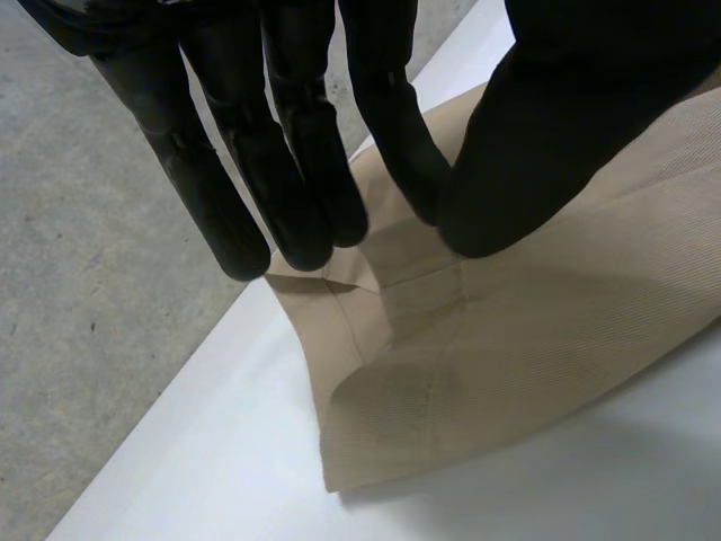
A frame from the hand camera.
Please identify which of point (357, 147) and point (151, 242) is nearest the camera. I'd say point (151, 242).
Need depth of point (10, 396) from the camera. The camera is 421 millimetres from point (10, 396).
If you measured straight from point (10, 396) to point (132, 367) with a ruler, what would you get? About 106 millimetres.
